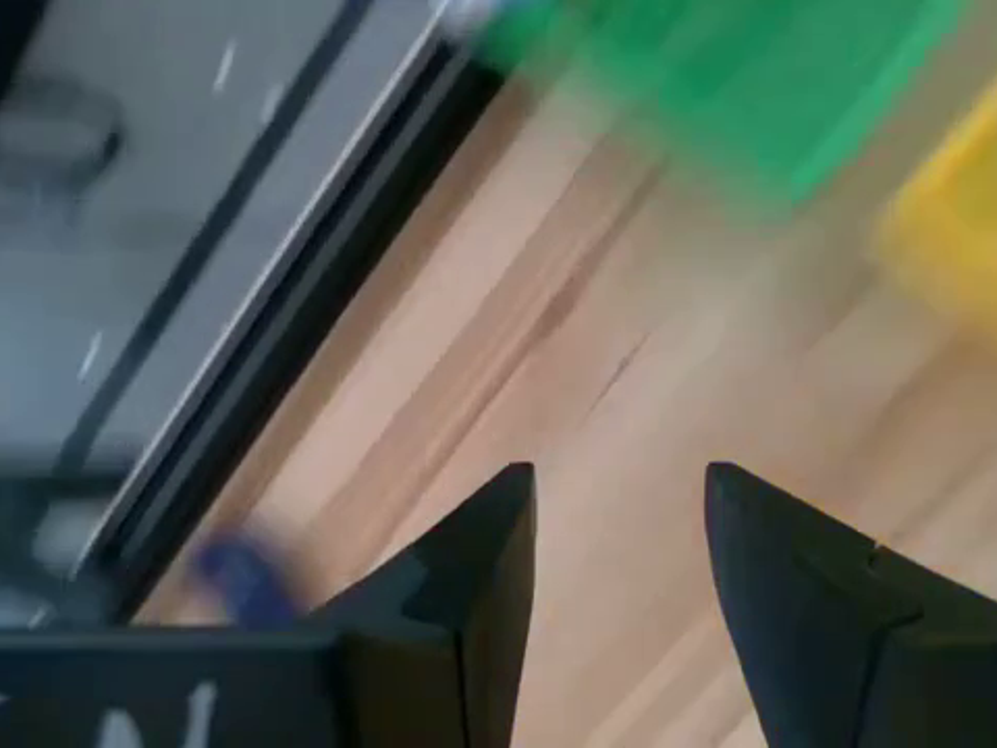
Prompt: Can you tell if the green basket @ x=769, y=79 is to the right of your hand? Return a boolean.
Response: true

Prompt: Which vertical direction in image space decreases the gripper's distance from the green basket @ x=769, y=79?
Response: up

